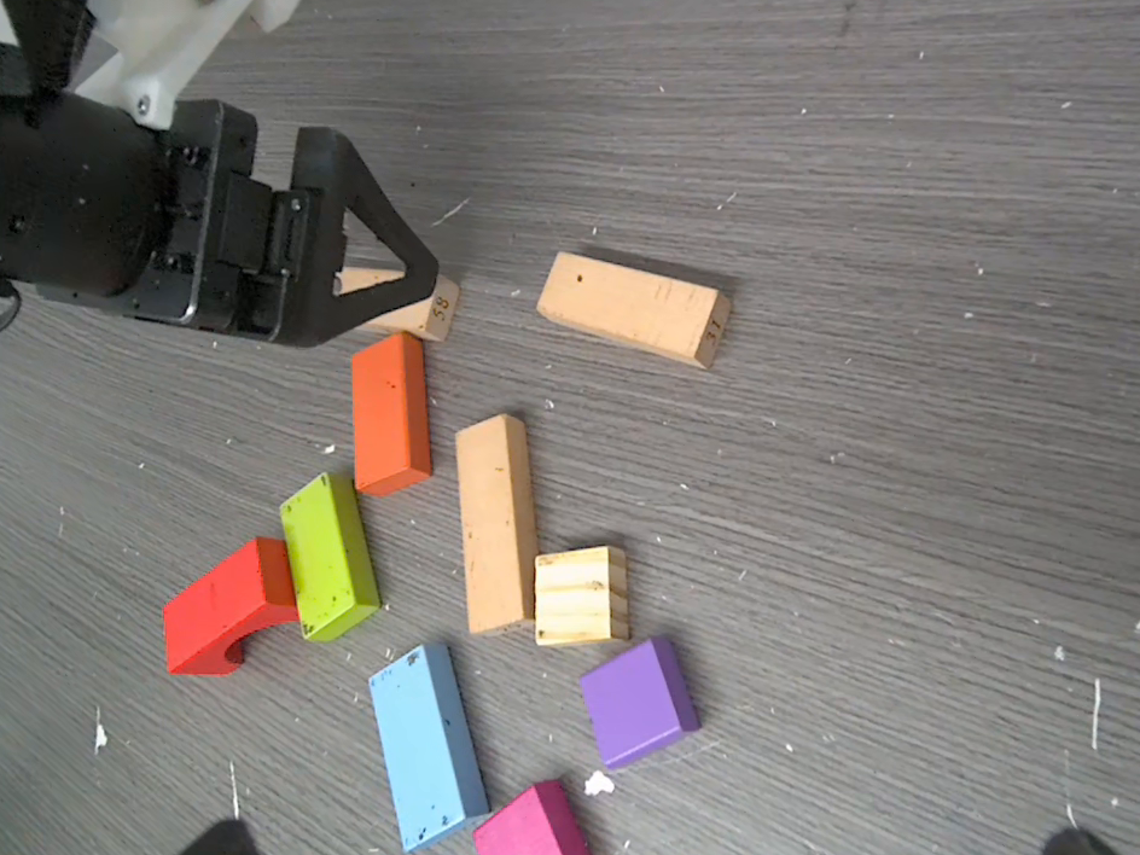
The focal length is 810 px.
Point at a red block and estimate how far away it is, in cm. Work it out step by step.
Position in the image: (237, 600)
Edge pixels: (168, 660), (290, 568)
Span in the image = √((290 − 168)² + (660 − 568)²) = 153 px
Actual span ≈ 6.4 cm
Distance from the camera = focal length × actual span ÷ span in the image = 810 × 6.4 ÷ 153 = 33.9 cm
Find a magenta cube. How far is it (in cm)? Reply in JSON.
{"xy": [527, 842], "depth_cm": 26.1}
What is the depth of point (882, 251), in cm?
27.7
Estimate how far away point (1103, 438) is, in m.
0.231
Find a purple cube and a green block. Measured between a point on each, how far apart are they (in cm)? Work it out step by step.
Purple cube: at (640, 707), depth ≈ 25.6 cm
Green block: at (333, 581), depth ≈ 33.0 cm
Gap across the image ≈ 12.8 cm
Depth gap = 33.0 − 25.6 = 7.4 cm
Distance = √(gap across the image² + depth gap²) = √(12.8² + 7.4²) = 14.8 cm
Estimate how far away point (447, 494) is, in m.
0.335
